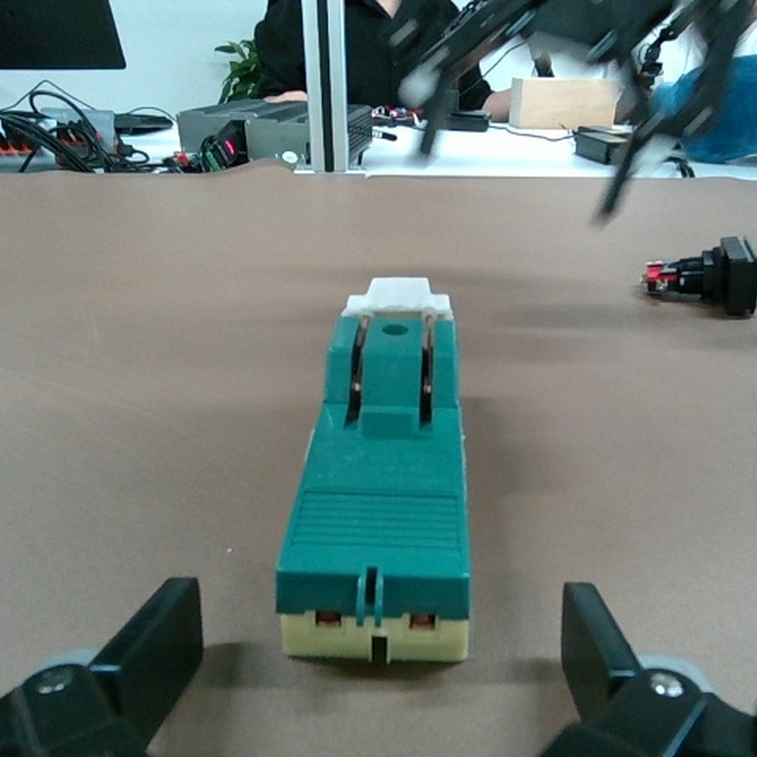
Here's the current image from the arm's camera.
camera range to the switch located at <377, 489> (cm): 16
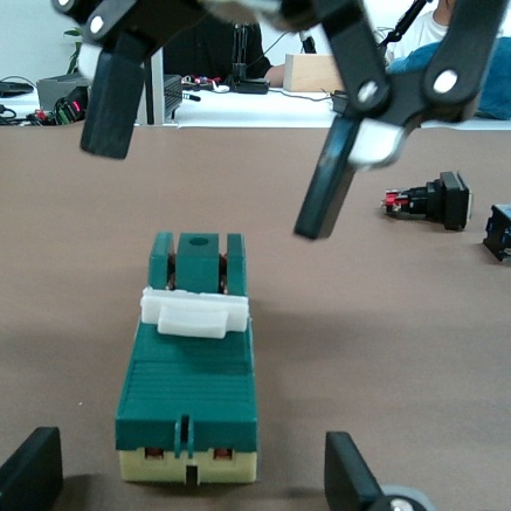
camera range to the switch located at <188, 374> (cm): 15
